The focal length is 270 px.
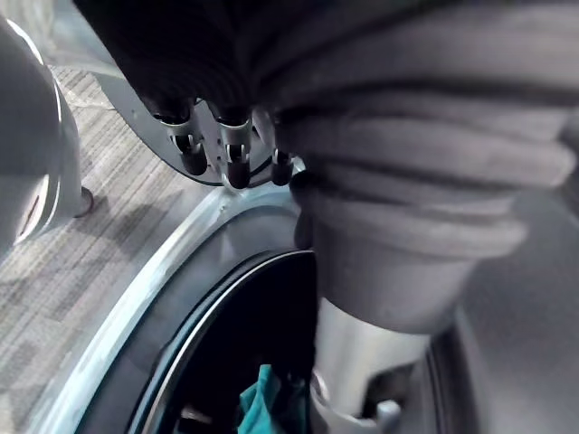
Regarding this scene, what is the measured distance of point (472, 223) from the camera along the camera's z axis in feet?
0.20

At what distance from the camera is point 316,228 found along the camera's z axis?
7.6 cm

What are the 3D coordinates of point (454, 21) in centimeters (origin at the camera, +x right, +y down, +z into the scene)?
(2.4, -3.1, 4.1)

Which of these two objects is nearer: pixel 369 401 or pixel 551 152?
pixel 551 152

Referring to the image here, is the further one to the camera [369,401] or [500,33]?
[369,401]

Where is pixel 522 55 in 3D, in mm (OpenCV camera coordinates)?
(36, -27, 43)

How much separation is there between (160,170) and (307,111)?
745 mm

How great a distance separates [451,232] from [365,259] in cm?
2.0

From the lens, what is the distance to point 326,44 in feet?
0.16

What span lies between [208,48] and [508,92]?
60 millimetres

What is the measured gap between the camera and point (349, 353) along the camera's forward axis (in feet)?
0.27

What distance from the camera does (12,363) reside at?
50.7cm

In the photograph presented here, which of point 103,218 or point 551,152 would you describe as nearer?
point 551,152

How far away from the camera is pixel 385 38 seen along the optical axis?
0.04 m

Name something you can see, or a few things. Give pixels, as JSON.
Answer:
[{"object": "teal cloth", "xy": [267, 407]}]

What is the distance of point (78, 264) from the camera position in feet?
1.95

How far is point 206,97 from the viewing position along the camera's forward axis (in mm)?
83

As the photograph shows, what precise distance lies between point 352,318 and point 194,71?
0.258 feet
